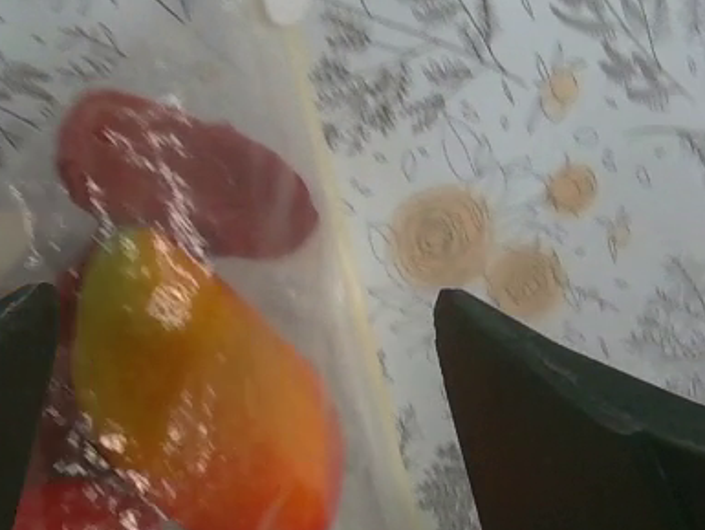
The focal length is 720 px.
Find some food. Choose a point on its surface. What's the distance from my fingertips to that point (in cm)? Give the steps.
Where the fingertips would meet: pixel (244, 306), depth ≈ 14.9 cm
Food: pixel (195, 395), depth ≈ 18.4 cm
Forward = object depth − fingertip depth = 18.4 − 14.9 = 3.5 cm
Right of the fingertips ≈ -1.3 cm
Down from the fingertips ≈ 2.7 cm
Total distance = √(forward² + right² + down²) = √(3.5² + (-1.3)² + 2.7²) = 4.6 cm
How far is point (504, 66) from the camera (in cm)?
25.3
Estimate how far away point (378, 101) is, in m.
0.247
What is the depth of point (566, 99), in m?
0.261
